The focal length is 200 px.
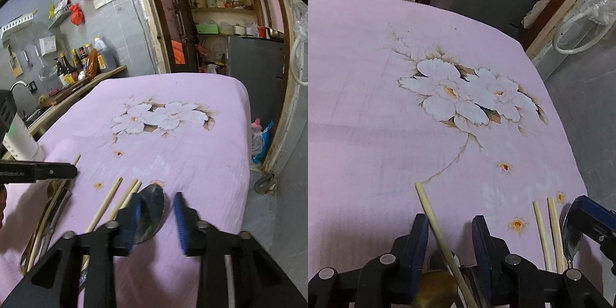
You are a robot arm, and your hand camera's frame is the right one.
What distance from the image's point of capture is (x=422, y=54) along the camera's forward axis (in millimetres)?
220

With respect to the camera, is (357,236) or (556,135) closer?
(357,236)

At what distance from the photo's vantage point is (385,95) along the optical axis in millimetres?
164

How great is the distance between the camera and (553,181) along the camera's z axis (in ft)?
0.64

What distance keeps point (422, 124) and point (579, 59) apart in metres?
0.83

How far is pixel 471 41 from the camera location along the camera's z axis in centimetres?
29.1

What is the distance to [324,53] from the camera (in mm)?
158

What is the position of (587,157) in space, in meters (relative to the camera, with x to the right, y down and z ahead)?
(0.457, 0.003, 0.642)

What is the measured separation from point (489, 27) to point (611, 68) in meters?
0.53

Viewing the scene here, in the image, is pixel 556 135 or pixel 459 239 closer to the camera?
pixel 459 239

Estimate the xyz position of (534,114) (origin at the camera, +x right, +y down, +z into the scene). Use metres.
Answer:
(0.095, -0.053, 0.252)

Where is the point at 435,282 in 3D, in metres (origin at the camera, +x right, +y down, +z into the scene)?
(-0.013, 0.069, 0.094)

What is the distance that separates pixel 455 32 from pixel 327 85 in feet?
0.72

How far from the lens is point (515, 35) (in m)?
1.06

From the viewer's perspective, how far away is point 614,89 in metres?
0.55

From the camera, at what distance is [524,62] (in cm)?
33.1

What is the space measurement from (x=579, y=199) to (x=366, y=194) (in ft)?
0.59

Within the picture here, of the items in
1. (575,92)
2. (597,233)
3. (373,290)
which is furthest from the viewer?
(575,92)

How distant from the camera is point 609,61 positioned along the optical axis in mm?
556

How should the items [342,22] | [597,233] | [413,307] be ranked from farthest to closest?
[342,22] > [597,233] > [413,307]

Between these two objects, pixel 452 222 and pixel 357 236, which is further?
pixel 452 222

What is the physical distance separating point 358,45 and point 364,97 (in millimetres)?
88

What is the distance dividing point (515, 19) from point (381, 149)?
1188 millimetres
